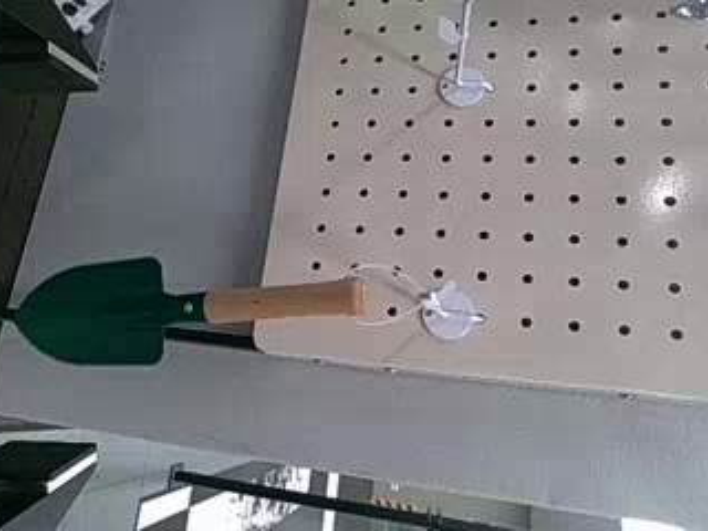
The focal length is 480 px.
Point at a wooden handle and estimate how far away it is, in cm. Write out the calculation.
Location: (328, 299)
Opposite edges: (204, 304), (365, 295)
Apparent size = √((365 - 204)² + (304 - 295)²) = 161 px
True size ≈ 9.1 cm
Depth = focal length · true size / apparent size = 480 · 9.1 / 161 = 27.1 cm
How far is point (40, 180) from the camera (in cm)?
46.4
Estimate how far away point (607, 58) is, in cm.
34.2
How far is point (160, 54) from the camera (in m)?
0.473
